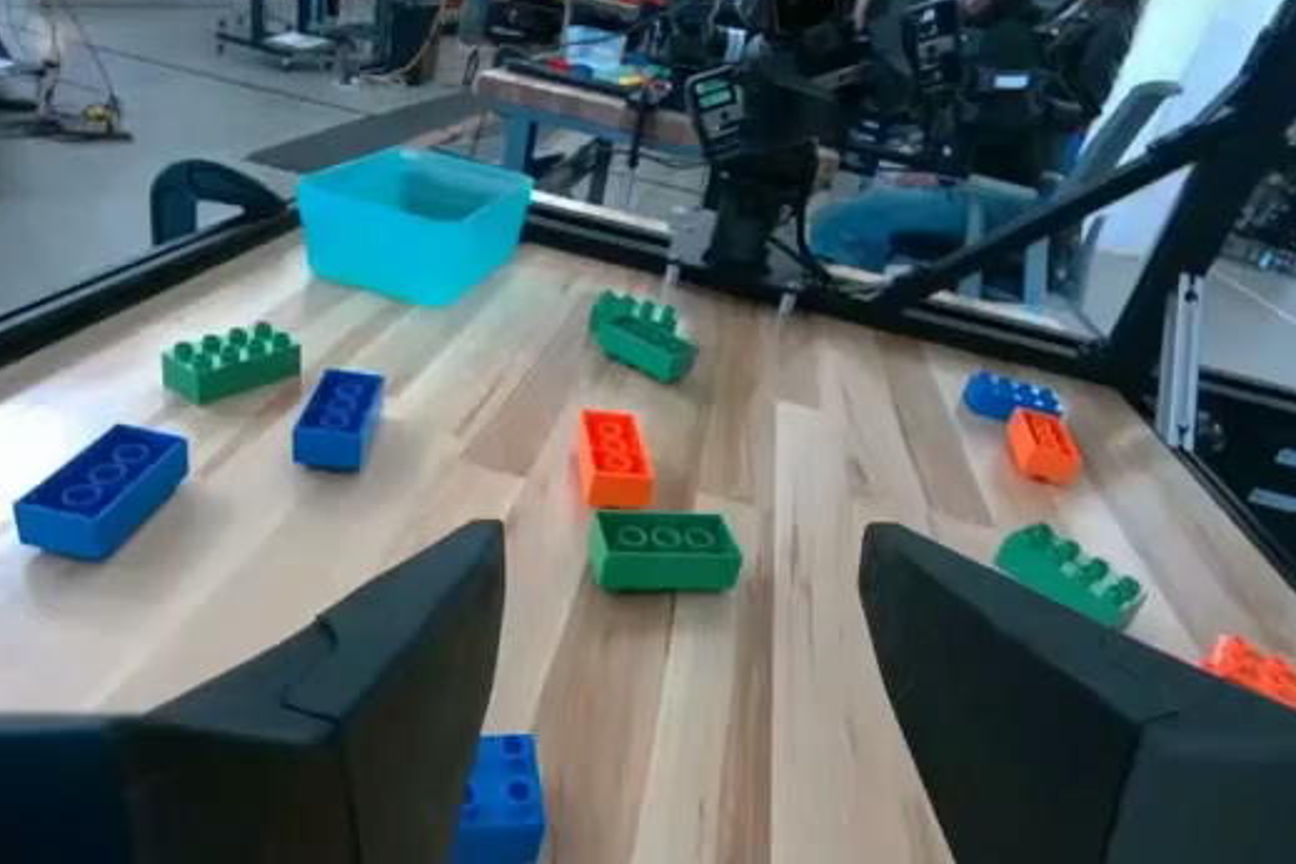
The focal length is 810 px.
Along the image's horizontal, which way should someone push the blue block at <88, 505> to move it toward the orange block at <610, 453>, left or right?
right

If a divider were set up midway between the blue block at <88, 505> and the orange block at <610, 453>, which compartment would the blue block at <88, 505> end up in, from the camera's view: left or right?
left

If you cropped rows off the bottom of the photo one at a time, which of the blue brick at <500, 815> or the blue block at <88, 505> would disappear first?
the blue brick

